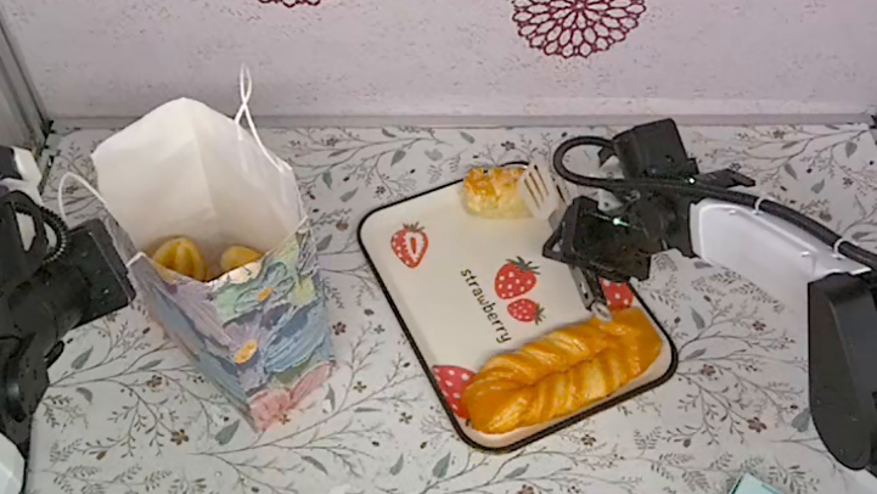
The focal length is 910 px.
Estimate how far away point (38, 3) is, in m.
1.130
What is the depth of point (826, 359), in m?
0.590
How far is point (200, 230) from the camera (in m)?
1.014
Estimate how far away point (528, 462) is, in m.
0.936
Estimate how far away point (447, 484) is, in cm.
92.2
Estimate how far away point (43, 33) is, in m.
1.161
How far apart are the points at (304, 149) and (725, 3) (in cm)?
57.8
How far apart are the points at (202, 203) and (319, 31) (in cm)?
30.5
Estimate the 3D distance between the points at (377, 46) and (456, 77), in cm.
11.9
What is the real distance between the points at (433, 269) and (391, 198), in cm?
12.3
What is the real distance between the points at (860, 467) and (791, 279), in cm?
13.5
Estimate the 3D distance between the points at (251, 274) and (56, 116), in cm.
64.8
